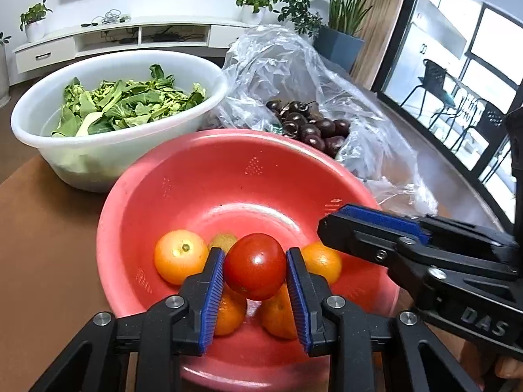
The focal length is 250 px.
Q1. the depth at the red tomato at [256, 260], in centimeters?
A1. 10.4 centimeters

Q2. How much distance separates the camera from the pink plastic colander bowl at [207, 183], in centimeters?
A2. 20.6 centimeters

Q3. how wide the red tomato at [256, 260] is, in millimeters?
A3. 29 millimeters

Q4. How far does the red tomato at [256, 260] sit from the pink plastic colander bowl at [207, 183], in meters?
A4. 0.116 meters

